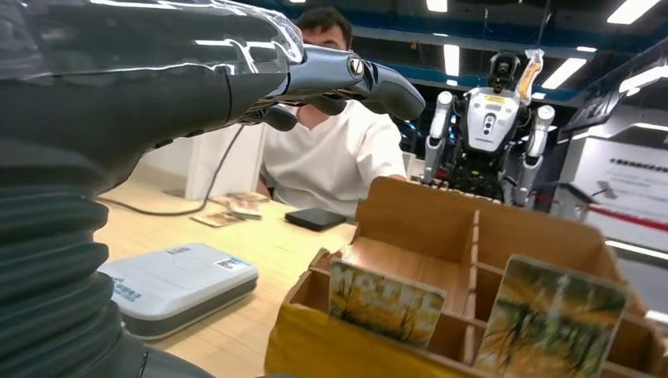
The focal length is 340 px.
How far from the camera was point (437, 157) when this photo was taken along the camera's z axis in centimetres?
204.6
